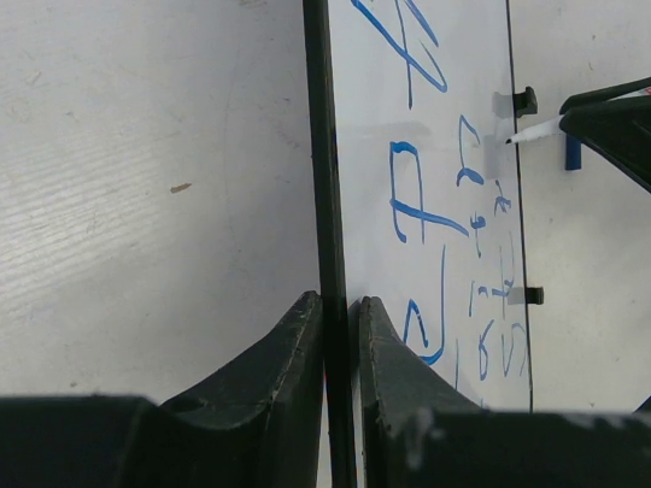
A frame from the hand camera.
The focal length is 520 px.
1. How far does the surface at column 341, row 116 lie from the point of view of this shot? Report lengths in millimeters. A rough figure will do. Tell me briefly.
Around 139 mm.
2. What is the depth value of the surface at column 645, row 251? Report lengths in millimeters. A rough figure will do. Tell me briefly.
Looks like 481 mm.
3. Please give distance of the surface at column 645, row 251 from the surface at column 465, row 427. Report lengths in millimeters. A rough figure will do. Tell me briefly.
Roughly 540 mm.
4. How far is the surface at column 569, row 209 to the surface at column 33, row 82? Report lengths in millimeters. A rough figure will do. Tell me briefly.
405 mm or so.
5. What's the camera's distance to the surface at column 569, row 209? Report lengths in millimeters. A rough figure will do. Tell me briefly.
Close to 442 mm.
6. depth of the surface at column 593, row 229
Report lengths in millimeters. A rough figure will do. Tell me briefly.
Looks like 454 mm.
7. Where along the depth axis is the surface at column 465, row 427, counting from the camera? Report lengths in millimeters. A rough figure will do. Tell me briefly.
Somewhere near 32 mm.
8. The surface at column 33, row 82 — depth? Report lengths in millimeters. A rough figure will do. Answer in a sentence.
Its depth is about 288 mm.
